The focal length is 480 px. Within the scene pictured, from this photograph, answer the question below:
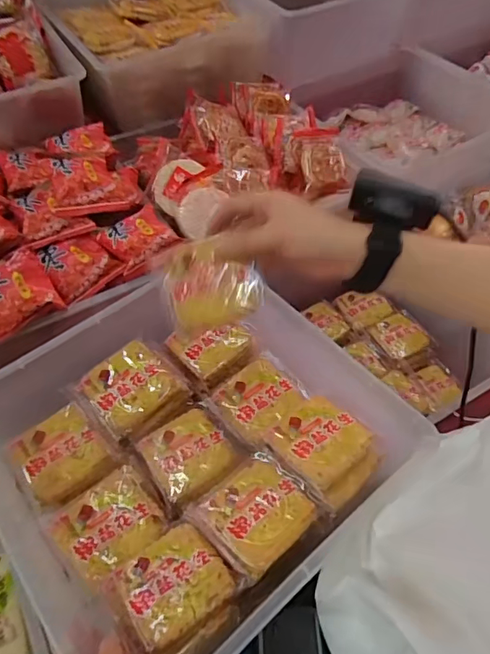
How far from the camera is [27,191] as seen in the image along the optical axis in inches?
23.43

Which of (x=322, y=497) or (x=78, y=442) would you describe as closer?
(x=322, y=497)

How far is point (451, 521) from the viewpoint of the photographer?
271 mm

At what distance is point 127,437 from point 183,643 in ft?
0.581

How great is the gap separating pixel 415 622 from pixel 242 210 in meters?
0.307

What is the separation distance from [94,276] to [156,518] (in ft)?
0.906

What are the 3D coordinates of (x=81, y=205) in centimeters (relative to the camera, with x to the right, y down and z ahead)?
(-18.9, -14.0, 55.6)

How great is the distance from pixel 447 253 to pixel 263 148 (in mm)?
392

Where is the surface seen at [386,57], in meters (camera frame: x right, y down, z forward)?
(0.266, -0.505, 0.892)

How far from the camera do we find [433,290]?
0.378 meters

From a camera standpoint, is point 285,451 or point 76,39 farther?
point 76,39

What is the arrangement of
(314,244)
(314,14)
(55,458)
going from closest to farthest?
(314,244) → (55,458) → (314,14)

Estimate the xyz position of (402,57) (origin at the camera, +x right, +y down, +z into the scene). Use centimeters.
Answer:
(30.0, -51.0, 90.2)

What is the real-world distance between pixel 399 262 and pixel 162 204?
335 mm

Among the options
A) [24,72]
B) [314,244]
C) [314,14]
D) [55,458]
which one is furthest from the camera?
[314,14]

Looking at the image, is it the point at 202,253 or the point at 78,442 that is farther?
the point at 78,442

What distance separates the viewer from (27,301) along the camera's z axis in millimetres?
493

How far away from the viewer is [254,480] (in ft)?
1.290

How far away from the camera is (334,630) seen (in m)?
0.331

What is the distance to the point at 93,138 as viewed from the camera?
0.626 meters

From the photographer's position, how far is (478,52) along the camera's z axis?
963mm

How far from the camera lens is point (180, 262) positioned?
0.388m

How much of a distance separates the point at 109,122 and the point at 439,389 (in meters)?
0.646
